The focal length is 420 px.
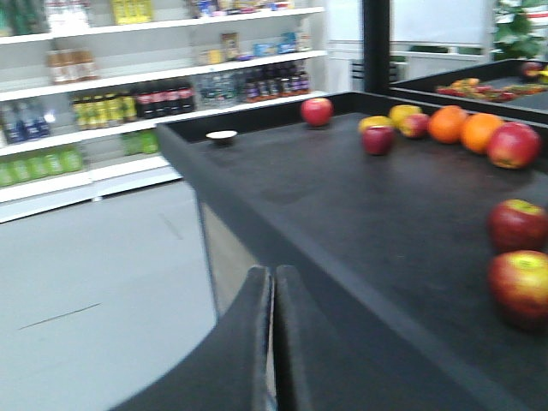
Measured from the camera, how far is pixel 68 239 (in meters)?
2.335

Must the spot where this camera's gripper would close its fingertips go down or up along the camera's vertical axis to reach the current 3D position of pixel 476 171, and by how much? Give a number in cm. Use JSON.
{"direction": "up", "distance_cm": 7.5}

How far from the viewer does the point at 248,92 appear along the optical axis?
3.230 metres

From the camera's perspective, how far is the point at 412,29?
2.172m

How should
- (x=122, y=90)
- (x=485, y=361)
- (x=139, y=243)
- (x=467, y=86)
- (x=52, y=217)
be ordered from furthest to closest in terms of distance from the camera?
(x=122, y=90) → (x=52, y=217) → (x=139, y=243) → (x=467, y=86) → (x=485, y=361)

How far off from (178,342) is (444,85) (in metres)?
1.411

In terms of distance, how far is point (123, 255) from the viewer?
211.8cm

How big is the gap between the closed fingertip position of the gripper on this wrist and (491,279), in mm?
442

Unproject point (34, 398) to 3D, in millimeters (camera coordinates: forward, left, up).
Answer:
(1332, 738, -643)

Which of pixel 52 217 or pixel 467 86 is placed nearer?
pixel 467 86

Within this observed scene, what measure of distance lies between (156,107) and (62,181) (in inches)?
31.05

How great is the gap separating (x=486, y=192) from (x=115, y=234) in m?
1.999

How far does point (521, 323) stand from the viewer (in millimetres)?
468

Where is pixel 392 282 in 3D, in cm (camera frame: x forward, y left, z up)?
(57.9, -16.5, -12.2)

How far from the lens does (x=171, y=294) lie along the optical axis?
1.773 m

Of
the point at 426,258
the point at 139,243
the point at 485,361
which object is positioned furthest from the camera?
the point at 139,243

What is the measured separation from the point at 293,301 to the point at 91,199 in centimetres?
297.1

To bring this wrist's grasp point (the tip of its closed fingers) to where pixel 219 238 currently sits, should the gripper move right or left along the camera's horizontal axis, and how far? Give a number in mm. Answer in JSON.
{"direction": "left", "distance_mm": 149}

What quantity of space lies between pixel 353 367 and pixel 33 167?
123.12 inches

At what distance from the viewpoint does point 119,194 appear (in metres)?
2.878

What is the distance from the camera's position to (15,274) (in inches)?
80.23

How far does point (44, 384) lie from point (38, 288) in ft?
2.101

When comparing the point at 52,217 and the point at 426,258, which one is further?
the point at 52,217

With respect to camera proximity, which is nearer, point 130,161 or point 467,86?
point 467,86

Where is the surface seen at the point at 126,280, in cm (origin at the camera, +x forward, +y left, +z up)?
(190.4, 64.9, -39.3)

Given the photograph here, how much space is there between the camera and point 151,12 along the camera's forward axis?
2768 mm

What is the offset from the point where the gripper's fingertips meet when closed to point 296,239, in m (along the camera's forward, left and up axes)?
(0.448, -0.033, -0.033)
